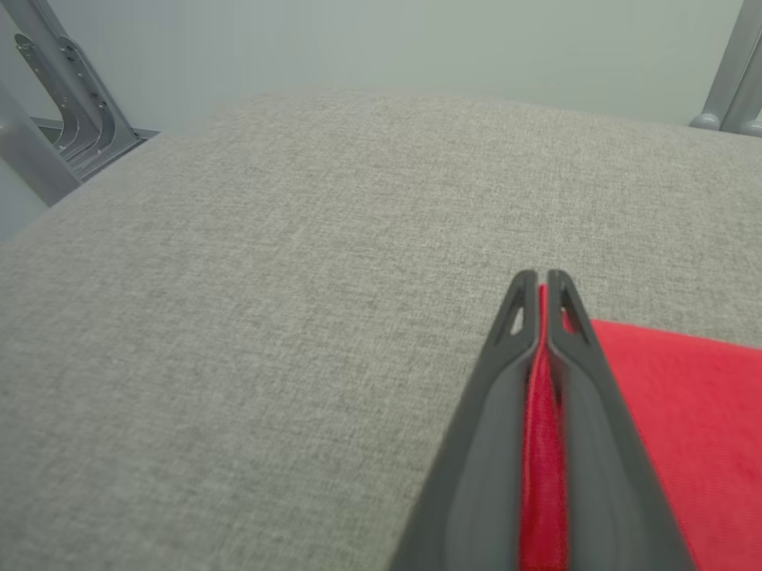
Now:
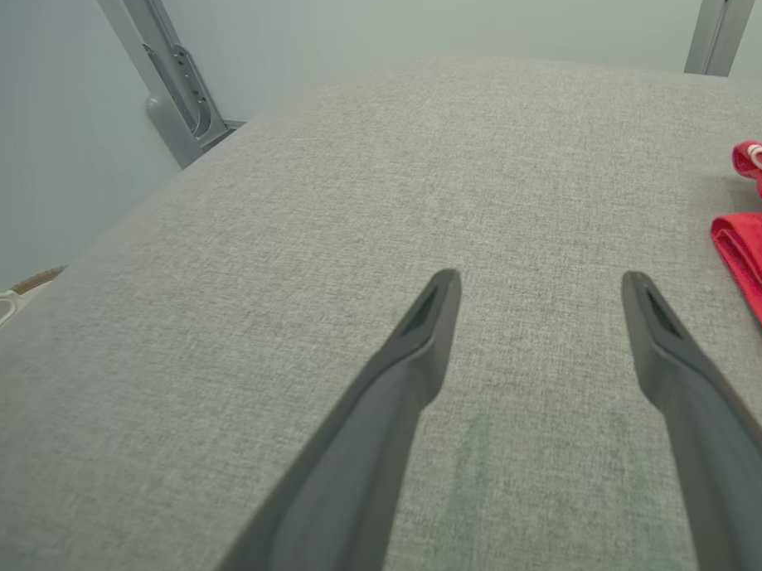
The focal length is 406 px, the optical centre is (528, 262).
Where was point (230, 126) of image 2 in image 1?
[141, 136]
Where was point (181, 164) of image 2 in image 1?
[46, 201]
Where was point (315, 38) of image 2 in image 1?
[234, 41]
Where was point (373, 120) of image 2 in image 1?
[169, 304]
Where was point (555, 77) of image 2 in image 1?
[535, 190]
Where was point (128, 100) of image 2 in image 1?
out of view
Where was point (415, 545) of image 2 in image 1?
out of view
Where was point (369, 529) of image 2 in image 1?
on the gripper
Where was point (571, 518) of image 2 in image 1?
out of view
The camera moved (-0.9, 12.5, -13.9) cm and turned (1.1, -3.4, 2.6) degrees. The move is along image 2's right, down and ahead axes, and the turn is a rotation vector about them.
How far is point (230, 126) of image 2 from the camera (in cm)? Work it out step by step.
Match in image 1: (141, 136)
Lens distortion: too large to triangulate
Estimated depth ≈ 90.4 cm
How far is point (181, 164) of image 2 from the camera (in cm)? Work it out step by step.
Match in image 1: (46, 201)
Lens distortion: too large to triangulate
Estimated depth ≈ 63.5 cm
